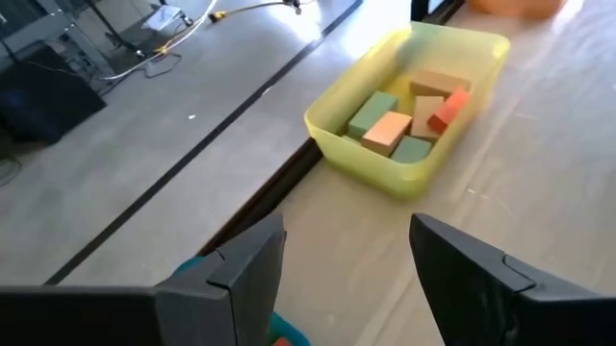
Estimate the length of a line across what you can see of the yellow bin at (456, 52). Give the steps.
Real size ≈ 19.1 cm
Edge pixels: (349, 173), (454, 27)
Apparent size = √((454 - 349)² + (173 - 27)²) = 180 px
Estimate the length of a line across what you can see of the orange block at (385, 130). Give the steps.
Real size ≈ 3.2 cm
Edge pixels: (375, 123), (400, 140)
Apparent size = √((400 - 375)² + (140 - 123)²) = 30 px
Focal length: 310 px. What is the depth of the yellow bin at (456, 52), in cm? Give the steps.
Distance from the camera = focal length × real size / apparent size = 310 × 19.1 / 180 = 32.9 cm
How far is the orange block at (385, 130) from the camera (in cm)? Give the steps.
Distance from the camera = focal length × real size / apparent size = 310 × 3.2 / 30 = 33.1 cm
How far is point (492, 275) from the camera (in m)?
0.063
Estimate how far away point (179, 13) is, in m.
2.666
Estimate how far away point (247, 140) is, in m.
1.672
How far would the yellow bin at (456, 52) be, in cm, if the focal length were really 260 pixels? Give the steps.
Distance from the camera = focal length × real size / apparent size = 260 × 19.1 / 180 = 27.6 cm
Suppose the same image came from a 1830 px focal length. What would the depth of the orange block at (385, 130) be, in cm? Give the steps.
Distance from the camera = focal length × real size / apparent size = 1830 × 3.2 / 30 = 195.2 cm
